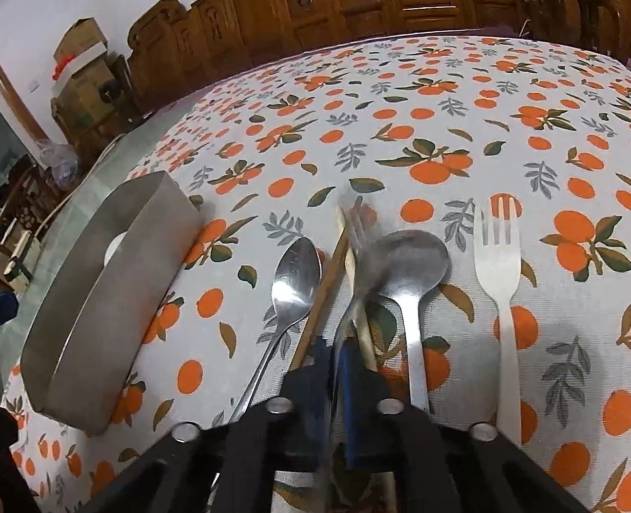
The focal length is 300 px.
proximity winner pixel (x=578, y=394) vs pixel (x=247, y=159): Pixel (x=578, y=394)
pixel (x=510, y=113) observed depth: 19.5 cm
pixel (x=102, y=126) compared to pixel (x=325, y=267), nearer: Pixel (x=325, y=267)
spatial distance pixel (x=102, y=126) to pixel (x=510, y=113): 201.1 cm
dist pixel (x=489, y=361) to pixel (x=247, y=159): 26.5 cm
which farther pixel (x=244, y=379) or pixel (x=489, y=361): Pixel (x=244, y=379)
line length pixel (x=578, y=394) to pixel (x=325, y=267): 14.2 cm
